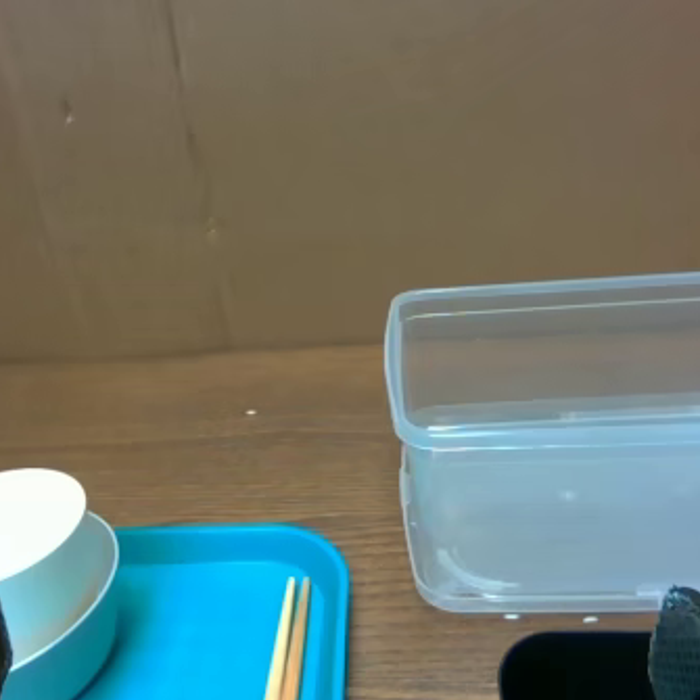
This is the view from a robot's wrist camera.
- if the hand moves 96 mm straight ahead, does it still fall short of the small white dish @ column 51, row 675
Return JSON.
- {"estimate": true}
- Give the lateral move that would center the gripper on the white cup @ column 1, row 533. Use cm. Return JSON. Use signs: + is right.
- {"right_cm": -13.9}
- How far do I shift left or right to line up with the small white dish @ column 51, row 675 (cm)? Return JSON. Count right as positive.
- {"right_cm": -11.6}
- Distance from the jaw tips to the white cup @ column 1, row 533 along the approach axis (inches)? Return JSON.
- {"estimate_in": 6.3}
